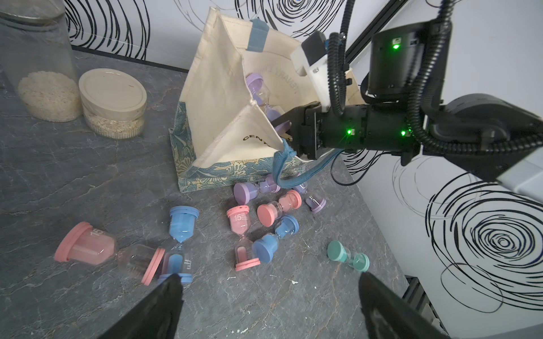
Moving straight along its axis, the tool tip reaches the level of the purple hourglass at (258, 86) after 34 cm.
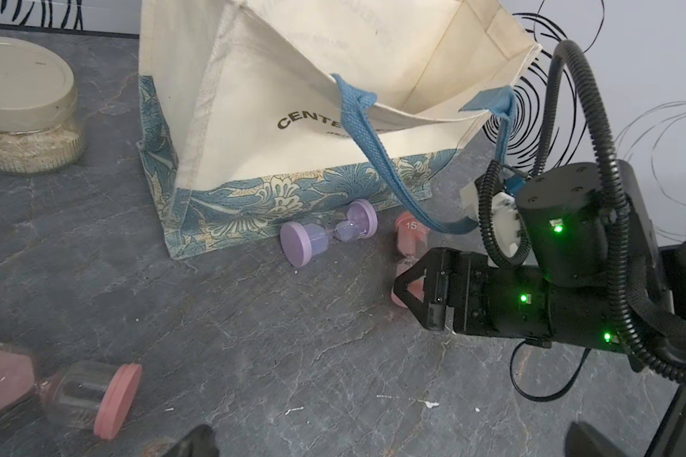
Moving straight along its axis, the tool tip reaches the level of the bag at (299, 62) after 19 cm.
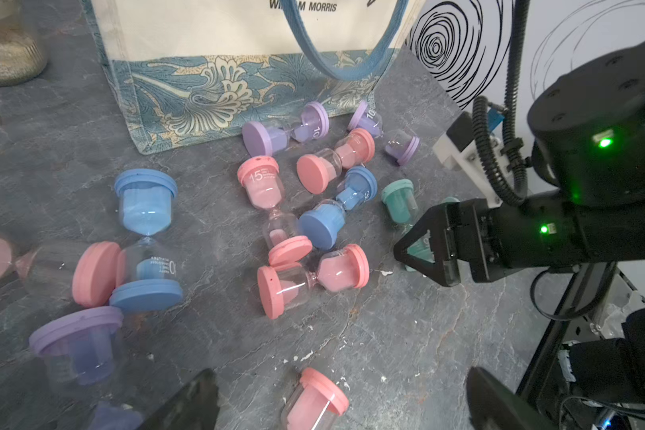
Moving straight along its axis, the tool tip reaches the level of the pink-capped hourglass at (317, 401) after 6 cm.
